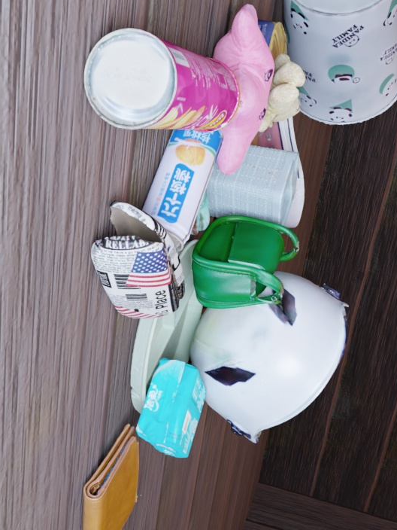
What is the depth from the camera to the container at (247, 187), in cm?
93.4
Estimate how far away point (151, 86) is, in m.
0.544
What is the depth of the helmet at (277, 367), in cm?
90.6
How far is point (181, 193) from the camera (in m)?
0.672
